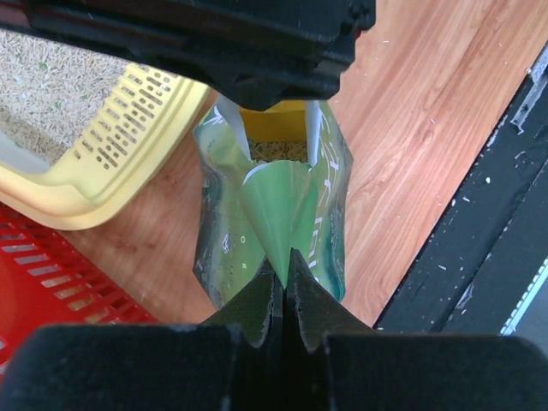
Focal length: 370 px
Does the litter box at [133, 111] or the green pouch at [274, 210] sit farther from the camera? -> Looks like the litter box.
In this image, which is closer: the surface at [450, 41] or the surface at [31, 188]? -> The surface at [31, 188] is nearer the lens.
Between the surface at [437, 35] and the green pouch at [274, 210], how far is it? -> ~38 cm
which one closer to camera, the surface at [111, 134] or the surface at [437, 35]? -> The surface at [111, 134] is closest.
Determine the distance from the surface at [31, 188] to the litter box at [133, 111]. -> 11 cm
